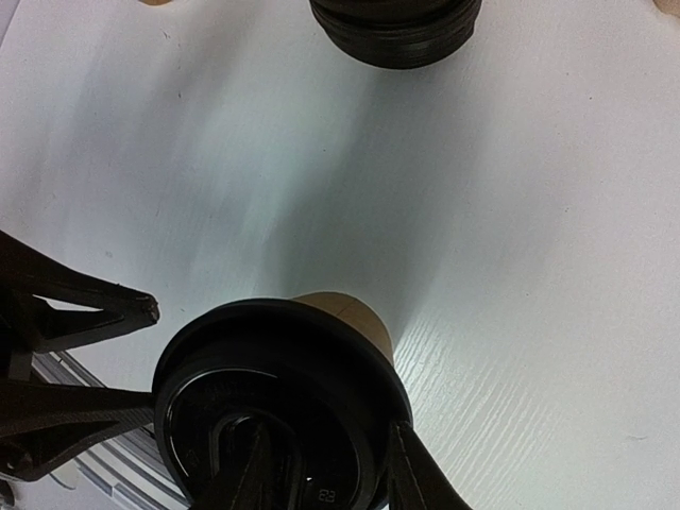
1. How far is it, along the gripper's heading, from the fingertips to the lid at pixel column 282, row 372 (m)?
0.006 m.
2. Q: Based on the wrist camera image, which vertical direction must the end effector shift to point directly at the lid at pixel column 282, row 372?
Up.
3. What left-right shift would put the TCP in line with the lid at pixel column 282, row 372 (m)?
Left: 0.012 m.
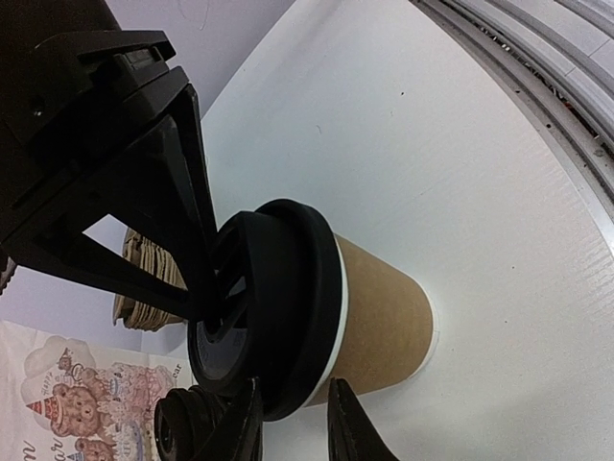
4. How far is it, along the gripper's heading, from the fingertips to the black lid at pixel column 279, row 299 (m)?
0.013 m.
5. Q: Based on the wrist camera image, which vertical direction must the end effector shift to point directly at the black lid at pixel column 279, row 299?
Up.
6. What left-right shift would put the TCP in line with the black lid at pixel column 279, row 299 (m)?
Left: 0.005 m.
